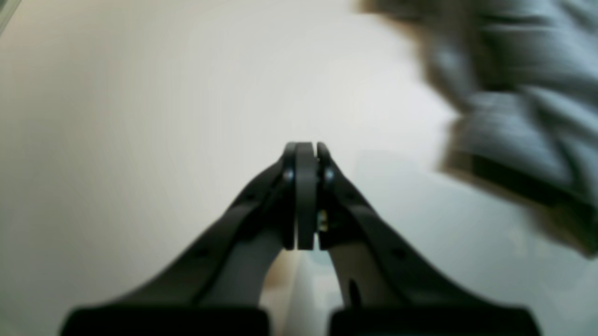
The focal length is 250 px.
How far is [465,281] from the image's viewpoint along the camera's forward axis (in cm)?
15.6

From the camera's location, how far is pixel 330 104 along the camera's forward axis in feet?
0.611

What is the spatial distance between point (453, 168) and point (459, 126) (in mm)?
28

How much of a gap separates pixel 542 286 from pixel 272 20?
0.259m

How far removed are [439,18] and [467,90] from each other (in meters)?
0.051

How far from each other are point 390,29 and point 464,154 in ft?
0.330

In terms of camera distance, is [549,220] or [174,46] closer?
[549,220]

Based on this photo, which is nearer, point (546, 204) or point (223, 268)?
point (223, 268)

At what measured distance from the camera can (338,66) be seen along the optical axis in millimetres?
186

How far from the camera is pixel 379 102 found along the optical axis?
177 mm

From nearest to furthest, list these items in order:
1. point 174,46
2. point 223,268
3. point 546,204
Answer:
1. point 223,268
2. point 546,204
3. point 174,46

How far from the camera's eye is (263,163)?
195 millimetres

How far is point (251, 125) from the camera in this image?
7.89 inches

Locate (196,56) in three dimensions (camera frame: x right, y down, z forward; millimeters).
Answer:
(-91, -97, 215)

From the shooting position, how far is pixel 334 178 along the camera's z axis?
97mm

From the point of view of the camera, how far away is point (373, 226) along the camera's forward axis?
0.236 ft

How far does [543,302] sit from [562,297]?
0.011 metres

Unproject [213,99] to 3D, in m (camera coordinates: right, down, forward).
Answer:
(-0.075, -0.059, 0.210)

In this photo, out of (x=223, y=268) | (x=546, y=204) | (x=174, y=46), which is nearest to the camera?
(x=223, y=268)

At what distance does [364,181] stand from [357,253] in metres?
0.107

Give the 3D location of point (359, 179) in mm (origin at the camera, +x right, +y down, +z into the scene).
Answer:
(38, 6, 177)

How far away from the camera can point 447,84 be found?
167 mm

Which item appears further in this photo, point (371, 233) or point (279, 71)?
point (279, 71)
